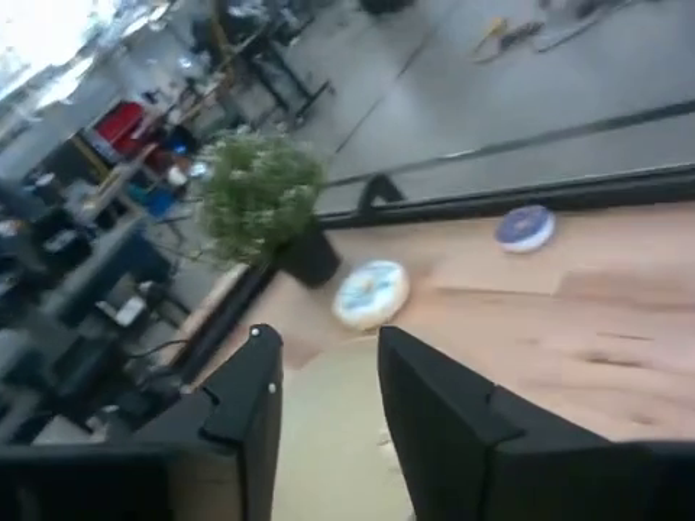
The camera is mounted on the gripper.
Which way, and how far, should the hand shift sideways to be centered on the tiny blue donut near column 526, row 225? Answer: Right by 20.6 centimeters.
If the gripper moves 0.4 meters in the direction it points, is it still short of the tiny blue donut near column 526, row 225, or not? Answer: No.
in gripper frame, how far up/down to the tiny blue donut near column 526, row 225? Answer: Down by 5.8 centimeters.
